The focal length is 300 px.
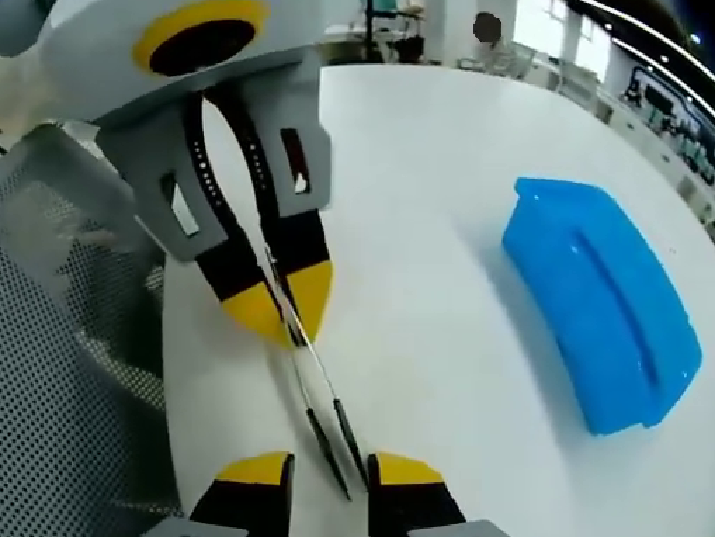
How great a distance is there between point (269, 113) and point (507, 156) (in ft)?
1.00

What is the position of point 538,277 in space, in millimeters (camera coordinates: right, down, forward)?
(119, 2, 169)

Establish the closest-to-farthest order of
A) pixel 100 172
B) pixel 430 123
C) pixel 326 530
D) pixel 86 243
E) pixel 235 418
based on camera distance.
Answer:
pixel 326 530, pixel 235 418, pixel 86 243, pixel 100 172, pixel 430 123

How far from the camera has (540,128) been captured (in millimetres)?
398

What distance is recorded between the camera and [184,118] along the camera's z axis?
0.257ft

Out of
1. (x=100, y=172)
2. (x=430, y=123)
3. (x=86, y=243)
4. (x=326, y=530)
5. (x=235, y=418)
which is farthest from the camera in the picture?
(x=430, y=123)

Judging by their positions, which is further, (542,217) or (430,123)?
(430,123)

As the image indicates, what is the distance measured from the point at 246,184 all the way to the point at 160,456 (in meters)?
0.22

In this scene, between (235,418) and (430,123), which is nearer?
(235,418)

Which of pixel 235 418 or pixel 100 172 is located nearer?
pixel 235 418

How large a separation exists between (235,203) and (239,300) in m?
0.14

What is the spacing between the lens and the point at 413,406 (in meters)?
0.13

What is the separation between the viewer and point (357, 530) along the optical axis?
92 millimetres

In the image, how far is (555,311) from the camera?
15.6 cm

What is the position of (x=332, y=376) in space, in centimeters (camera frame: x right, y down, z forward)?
(-1.2, 5.3, 14.0)

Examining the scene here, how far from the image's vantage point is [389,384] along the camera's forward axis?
138 mm

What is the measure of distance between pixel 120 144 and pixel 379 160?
0.756ft

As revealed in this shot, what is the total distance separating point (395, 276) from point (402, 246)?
2.6cm

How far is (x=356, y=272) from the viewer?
0.18m

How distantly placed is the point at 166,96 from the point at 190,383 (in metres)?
0.14

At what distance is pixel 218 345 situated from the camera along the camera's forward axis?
0.15 meters

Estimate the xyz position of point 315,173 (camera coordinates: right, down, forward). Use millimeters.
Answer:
(-15, -37, 109)

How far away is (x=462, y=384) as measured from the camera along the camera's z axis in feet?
0.46
